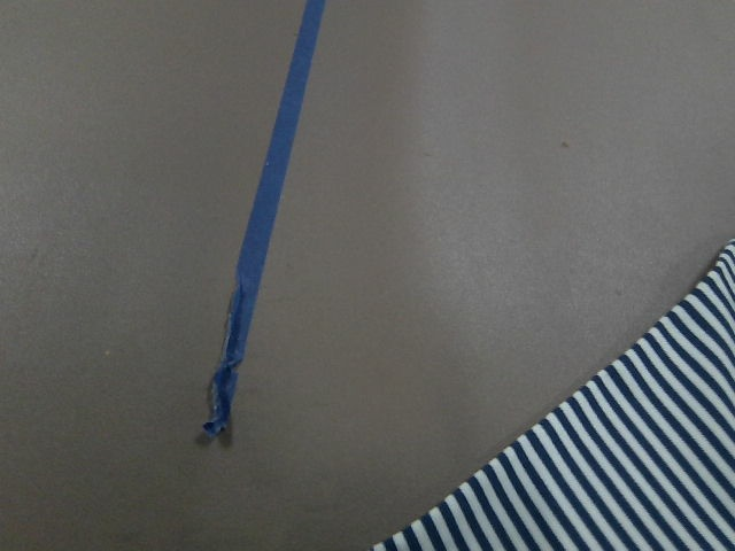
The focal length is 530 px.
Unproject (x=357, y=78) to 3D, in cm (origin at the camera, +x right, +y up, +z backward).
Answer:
(-0.5, 9.3, -24.9)

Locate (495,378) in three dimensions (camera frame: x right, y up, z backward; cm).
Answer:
(4.4, -3.4, -18.2)

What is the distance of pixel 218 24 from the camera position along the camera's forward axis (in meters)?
0.27

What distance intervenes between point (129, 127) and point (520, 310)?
0.18m

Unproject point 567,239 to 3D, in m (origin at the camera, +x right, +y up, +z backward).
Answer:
(0.078, 0.015, -0.210)

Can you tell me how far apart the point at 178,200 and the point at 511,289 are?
0.442 feet

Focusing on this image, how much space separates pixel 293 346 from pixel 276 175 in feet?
0.25

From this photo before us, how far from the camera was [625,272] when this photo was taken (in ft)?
0.67

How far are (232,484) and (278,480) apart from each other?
0.046ft

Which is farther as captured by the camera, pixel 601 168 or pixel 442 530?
pixel 601 168

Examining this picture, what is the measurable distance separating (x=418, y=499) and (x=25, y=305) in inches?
5.99

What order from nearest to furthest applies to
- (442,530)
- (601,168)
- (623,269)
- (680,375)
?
(442,530) → (680,375) → (623,269) → (601,168)

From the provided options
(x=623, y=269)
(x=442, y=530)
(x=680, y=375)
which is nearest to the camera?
(x=442, y=530)

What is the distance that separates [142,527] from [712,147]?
0.27m

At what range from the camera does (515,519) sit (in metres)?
0.16

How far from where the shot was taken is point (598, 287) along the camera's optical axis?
0.20 m

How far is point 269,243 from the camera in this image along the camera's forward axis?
20.5cm

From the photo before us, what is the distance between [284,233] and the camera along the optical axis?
0.21 m

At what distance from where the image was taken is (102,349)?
18.4 centimetres

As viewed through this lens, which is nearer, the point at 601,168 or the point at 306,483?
the point at 306,483

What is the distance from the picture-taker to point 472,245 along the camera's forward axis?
20.8 cm

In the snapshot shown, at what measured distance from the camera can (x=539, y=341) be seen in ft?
0.62

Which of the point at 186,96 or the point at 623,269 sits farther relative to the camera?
the point at 186,96
